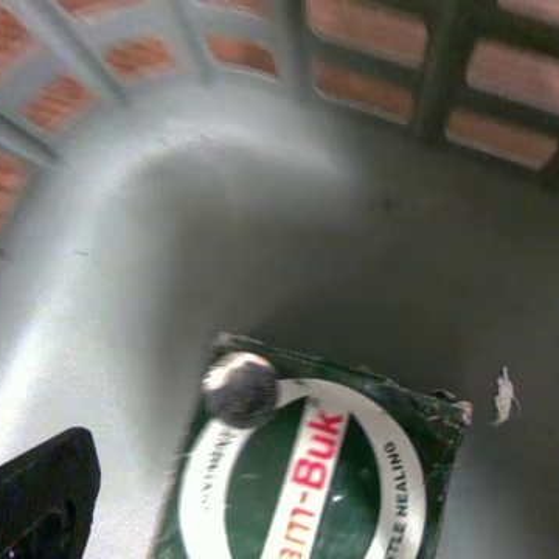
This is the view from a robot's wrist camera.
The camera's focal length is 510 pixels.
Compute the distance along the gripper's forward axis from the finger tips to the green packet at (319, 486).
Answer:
About 1.3 cm.
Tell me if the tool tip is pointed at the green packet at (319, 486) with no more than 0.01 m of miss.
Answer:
No.
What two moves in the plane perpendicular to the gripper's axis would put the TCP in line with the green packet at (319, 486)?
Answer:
Left 0.1 cm, then down 2.1 cm.
